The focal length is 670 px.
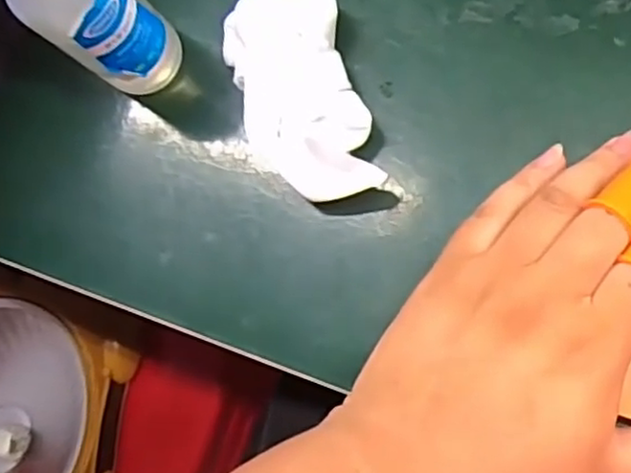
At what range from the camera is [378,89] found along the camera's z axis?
0.279 metres

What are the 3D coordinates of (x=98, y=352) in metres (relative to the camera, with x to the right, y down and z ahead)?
(-0.171, 0.095, 0.581)

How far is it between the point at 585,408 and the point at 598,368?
1.3 cm

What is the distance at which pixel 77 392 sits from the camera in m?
0.564

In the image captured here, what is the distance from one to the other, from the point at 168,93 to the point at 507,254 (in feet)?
0.541

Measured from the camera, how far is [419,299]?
9.39 inches

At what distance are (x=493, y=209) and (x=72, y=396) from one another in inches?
16.82

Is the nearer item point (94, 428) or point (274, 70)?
point (274, 70)

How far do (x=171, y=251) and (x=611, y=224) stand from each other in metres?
0.176

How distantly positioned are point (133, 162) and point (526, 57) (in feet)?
0.558

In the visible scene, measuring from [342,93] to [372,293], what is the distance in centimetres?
8.0

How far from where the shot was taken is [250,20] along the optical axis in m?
0.283

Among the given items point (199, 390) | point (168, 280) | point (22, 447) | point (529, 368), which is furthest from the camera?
point (199, 390)

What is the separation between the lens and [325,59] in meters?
0.271

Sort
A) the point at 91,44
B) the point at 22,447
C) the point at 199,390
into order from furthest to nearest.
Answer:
1. the point at 199,390
2. the point at 22,447
3. the point at 91,44

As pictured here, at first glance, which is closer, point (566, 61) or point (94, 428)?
point (566, 61)

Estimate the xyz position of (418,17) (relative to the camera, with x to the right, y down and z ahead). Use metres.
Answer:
(0.044, -0.091, 0.280)

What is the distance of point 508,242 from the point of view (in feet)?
0.743

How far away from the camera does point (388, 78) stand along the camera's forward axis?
0.916 feet

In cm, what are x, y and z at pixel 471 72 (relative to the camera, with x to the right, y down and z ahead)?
(6.4, -6.7, 27.0)

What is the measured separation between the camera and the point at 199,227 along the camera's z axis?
0.291 m

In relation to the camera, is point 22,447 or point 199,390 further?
point 199,390

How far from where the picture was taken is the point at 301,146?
10.10 inches
